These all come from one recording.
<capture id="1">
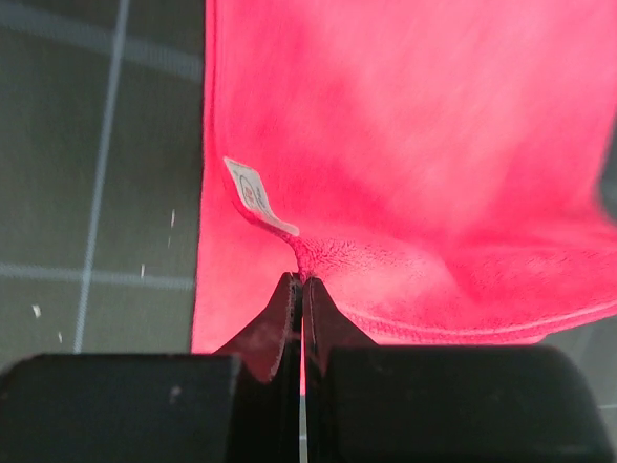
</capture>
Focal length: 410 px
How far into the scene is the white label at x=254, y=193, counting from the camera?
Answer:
That's 20.6 centimeters.
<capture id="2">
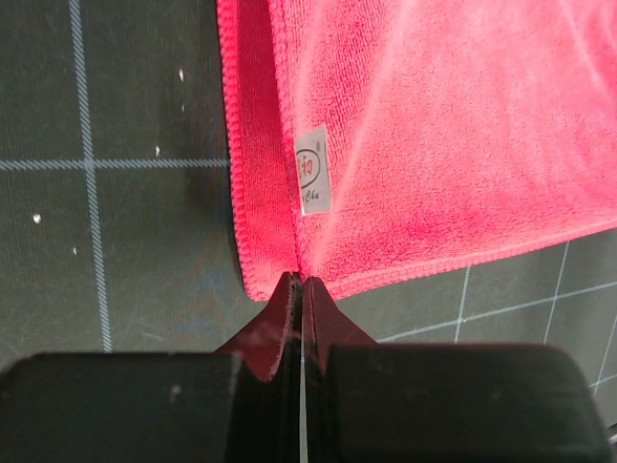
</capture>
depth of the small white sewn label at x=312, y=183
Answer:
Maybe 17.2 centimeters.
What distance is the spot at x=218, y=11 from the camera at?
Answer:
Estimated at 16.4 centimeters.
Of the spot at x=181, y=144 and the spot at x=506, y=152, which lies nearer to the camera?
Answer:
Should be the spot at x=181, y=144.
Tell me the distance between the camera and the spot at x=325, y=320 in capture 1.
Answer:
The spot at x=325, y=320 in capture 1 sits about 10.1 centimeters away.
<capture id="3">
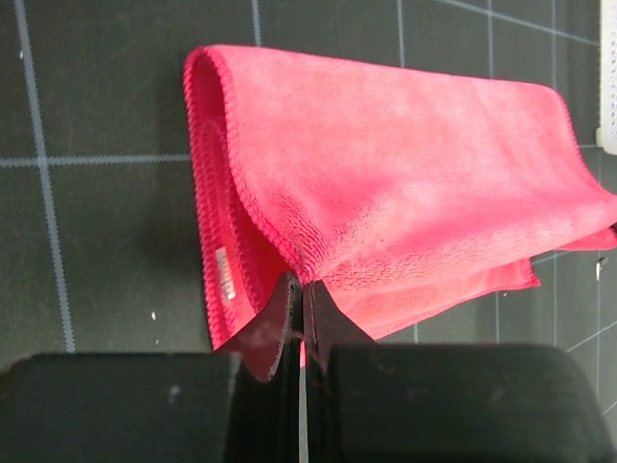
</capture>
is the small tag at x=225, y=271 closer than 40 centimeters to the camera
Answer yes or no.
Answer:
yes
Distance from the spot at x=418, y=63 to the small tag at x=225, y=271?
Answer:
My estimate is 19.8 centimeters.
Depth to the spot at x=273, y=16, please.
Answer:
The camera is 22.3 centimeters from the spot at x=273, y=16.
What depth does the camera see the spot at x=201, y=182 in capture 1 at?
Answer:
Close to 20.8 centimeters.
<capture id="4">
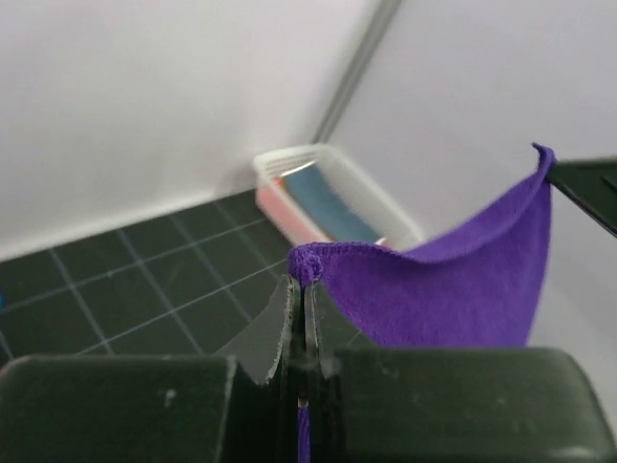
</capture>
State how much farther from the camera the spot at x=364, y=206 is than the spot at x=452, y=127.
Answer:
I'd say 17.2 centimeters.
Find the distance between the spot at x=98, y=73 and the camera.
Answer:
The camera is 52.5 centimeters from the spot at x=98, y=73.
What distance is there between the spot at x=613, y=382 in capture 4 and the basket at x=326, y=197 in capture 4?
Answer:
About 67.0 centimeters.
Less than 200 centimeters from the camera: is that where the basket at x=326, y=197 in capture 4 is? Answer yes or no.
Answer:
yes
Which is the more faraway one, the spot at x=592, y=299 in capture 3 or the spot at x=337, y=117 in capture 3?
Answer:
the spot at x=592, y=299 in capture 3
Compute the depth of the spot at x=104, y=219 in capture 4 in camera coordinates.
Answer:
Its depth is about 71.4 centimeters.
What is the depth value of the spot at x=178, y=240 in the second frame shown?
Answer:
The spot at x=178, y=240 in the second frame shown sits about 18.0 centimeters away.
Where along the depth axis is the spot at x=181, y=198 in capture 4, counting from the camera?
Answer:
The camera is 82.4 centimeters from the spot at x=181, y=198 in capture 4.
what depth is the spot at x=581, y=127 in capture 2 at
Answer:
Looks like 25.4 centimeters.
